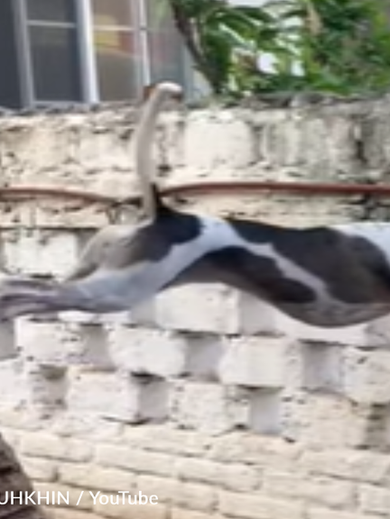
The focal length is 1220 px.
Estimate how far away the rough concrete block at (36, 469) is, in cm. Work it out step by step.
Opposite edges: (20, 462), (57, 467)
Physical span ≈ 7.4 cm
Span in pixels = √((57 - 20)² + (467 - 462)²) = 37 px
Distance = focal length · physical span / span in pixels = 1220 · 7.4 / 37 = 244.0 cm
